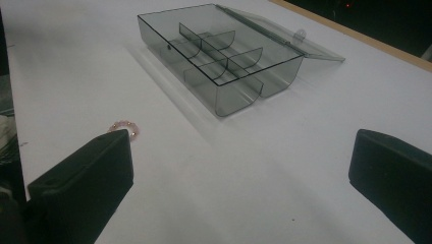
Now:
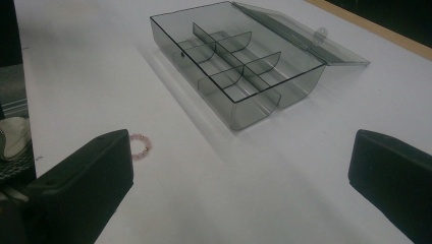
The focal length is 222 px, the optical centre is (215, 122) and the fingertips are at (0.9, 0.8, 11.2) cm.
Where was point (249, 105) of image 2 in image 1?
[232, 91]
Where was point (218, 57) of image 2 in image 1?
[204, 54]
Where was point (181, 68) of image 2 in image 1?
[168, 64]
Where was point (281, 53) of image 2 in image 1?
[263, 49]
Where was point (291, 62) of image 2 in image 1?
[273, 58]
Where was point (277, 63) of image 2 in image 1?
[259, 59]
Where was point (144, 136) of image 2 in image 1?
[132, 122]
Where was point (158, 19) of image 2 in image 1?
[146, 18]
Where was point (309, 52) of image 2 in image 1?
[288, 45]
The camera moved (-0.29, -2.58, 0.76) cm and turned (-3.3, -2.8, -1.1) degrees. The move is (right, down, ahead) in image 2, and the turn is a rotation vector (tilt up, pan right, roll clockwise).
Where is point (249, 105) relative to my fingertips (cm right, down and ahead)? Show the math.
In image 1: (232, 91)
Lens distortion: small
With the camera's turn undone = (232, 91) rotated by (3.3, 2.8, 1.1) degrees = (244, 78)
Shift in y = 78 − 105 = -27 px
Pixels from centre = 78 − 122 = -44 px
Depth = (focal length × move down − pixels from centre × move ahead) / shift = (222 × (-2.58) − (-44) × 0.76) / (-27) = (-572.76 − (-33.44)) / (-27) = -539.32 / (-27) = 20.0 cm
Right of the camera = (x − centre x) × depth / focal length = (249 − 215) × 20.0 / 222 = 3.1 cm
Down from the camera = (y − centre y) × depth / focal length = (105 − 122) × 20.0 / 222 = -1.5 cm
Offset = (right, down, depth) − fingertips = (3.1, -1.5, 20.0) − (0.9, 0.8, 11.2) = (2.2, -2.3, 8.8) cm
Between the fingers? no
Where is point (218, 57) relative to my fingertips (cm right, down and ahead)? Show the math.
In image 1: (204, 54)
Lens distortion: small
With the camera's turn undone = (204, 54) rotated by (3.3, 2.8, 1.1) degrees = (216, 40)
Shift in y = 40 − 57 = -17 px
Pixels from centre = 40 − 122 = -82 px
Depth = (focal length × move down − pixels from centre × move ahead) / shift = (222 × (-2.58) − (-82) × 0.76) / (-17) = (-572.76 − (-62.32)) / (-17) = -510.44 / (-17) = 30.0 cm
Right of the camera = (x − centre x) × depth / focal length = (218 − 215) × 30.0 / 222 = 0.4 cm
Down from the camera = (y − centre y) × depth / focal length = (57 − 122) × 30.0 / 222 = -8.8 cm
Offset = (right, down, depth) − fingertips = (0.4, -8.8, 30.0) − (0.9, 0.8, 11.2) = (-0.5, -9.6, 18.8) cm
Between the fingers? no
